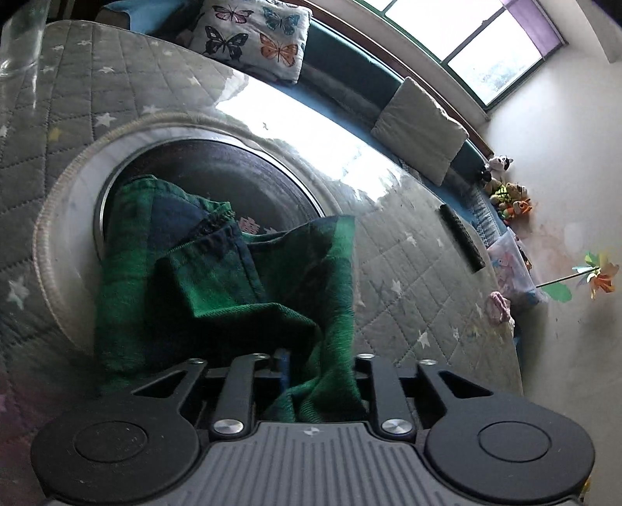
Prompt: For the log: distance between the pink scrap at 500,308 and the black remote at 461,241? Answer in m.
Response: 0.166 metres

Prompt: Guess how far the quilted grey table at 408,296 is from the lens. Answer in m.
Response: 0.355 metres

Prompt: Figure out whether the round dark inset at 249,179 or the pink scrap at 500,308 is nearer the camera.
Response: the round dark inset

